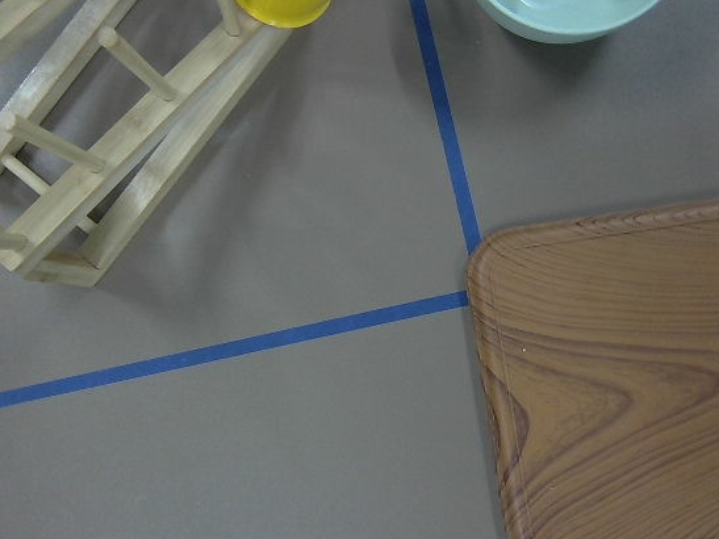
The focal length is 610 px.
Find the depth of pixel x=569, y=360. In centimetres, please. about 38.3 centimetres
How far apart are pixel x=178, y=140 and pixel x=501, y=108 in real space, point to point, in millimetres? about 213 millimetres
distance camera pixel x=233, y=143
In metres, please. about 0.414 metres
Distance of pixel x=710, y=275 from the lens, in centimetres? about 38.2 centimetres
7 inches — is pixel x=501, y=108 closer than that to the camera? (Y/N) N
